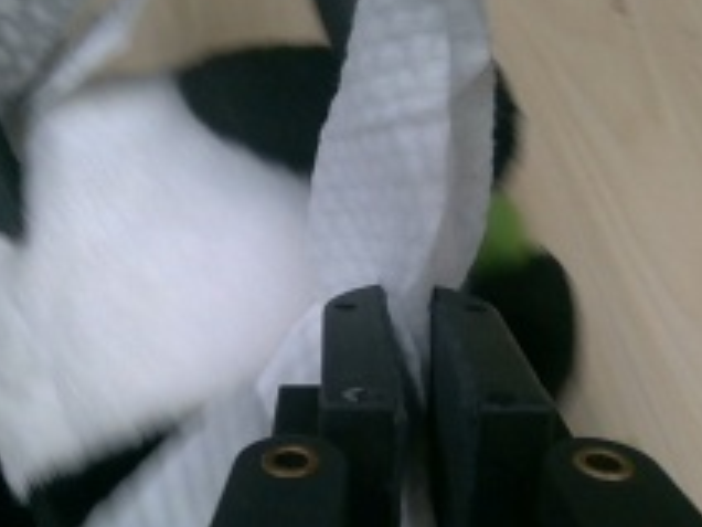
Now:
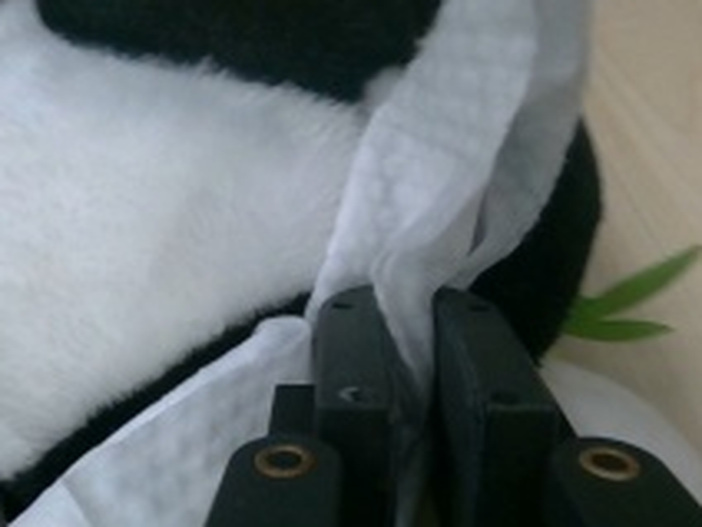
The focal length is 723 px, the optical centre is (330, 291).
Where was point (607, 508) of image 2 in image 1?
on the gripper
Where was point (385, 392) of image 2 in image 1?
on the gripper
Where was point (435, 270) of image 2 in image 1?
moved
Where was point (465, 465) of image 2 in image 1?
on the gripper
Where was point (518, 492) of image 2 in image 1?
on the gripper
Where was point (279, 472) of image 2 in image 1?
on the gripper
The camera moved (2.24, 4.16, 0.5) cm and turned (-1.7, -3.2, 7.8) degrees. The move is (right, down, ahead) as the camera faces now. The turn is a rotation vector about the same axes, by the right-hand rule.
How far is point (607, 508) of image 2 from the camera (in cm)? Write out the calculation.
Match in image 1: it moves with the camera, so can't triangulate
Depth by eye ≈ 6.1 cm
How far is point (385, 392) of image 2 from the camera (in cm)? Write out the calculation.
Match in image 1: it moves with the camera, so can't triangulate
Depth by eye ≈ 7.7 cm
